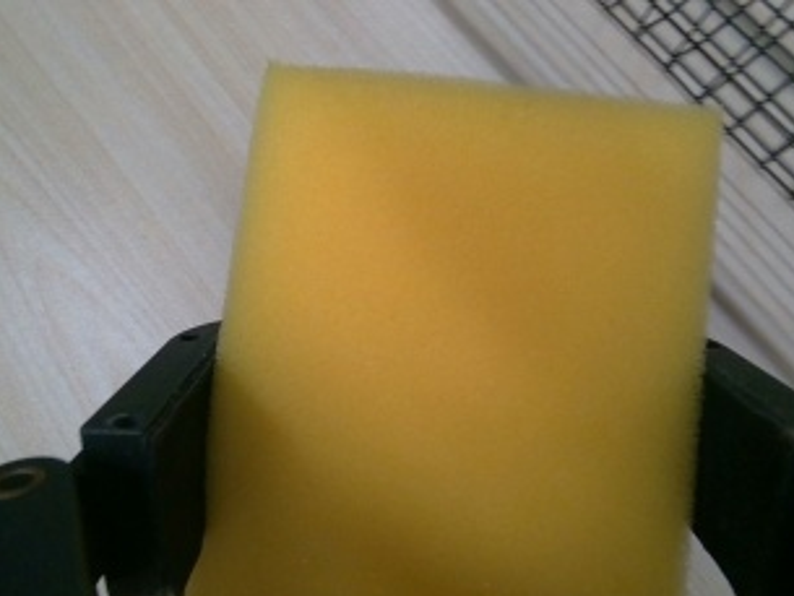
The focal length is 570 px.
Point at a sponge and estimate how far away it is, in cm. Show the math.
Pixel: (469, 352)
Endpoints: (220, 343), (697, 380)
Size in the image = √((697 − 220)² + (380 − 343)²) = 478 px
Physical size ≈ 6.9 cm
Depth = focal length × physical size ÷ size in the image = 570 × 6.9 ÷ 478 = 8.2 cm
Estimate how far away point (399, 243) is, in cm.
8.0
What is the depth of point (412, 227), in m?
0.080
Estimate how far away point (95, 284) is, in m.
0.172
